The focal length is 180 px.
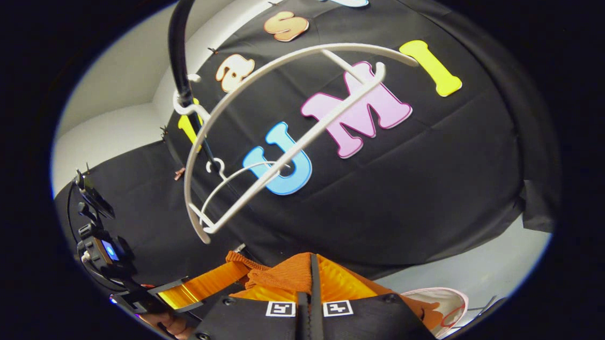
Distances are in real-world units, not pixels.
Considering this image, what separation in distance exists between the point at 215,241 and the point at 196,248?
0.20 m

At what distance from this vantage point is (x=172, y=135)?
3.073ft

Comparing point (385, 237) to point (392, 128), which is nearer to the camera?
point (392, 128)

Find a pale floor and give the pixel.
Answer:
[488,269]

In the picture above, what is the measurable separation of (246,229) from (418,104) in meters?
1.10

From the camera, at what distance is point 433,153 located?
0.48 m

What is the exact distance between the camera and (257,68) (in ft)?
2.08

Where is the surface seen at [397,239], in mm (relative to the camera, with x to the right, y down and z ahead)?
(431, 356, 633)

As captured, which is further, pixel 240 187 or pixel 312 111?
pixel 240 187

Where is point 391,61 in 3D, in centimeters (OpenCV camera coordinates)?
(31.3, -44.9, 43.5)

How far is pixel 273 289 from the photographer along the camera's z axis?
7.6 cm

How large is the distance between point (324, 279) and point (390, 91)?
62.0 centimetres

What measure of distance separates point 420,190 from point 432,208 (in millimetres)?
120

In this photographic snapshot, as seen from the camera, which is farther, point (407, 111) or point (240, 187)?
point (240, 187)

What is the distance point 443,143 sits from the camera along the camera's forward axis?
17.81 inches

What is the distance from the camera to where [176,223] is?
36.45 inches

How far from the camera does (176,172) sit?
954mm

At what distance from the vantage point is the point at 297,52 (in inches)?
4.71
